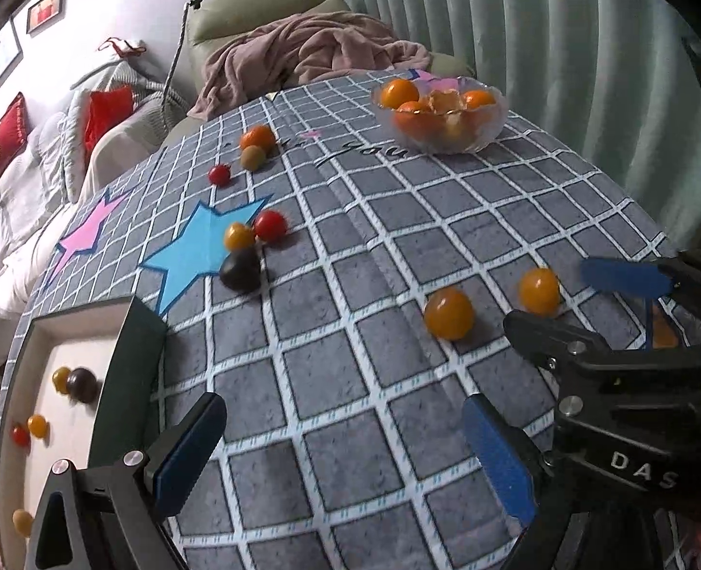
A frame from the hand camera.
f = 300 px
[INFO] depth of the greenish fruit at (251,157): 26.2 centimeters
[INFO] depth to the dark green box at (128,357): 13.0 centimeters
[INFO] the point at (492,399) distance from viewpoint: 11.1 centimeters
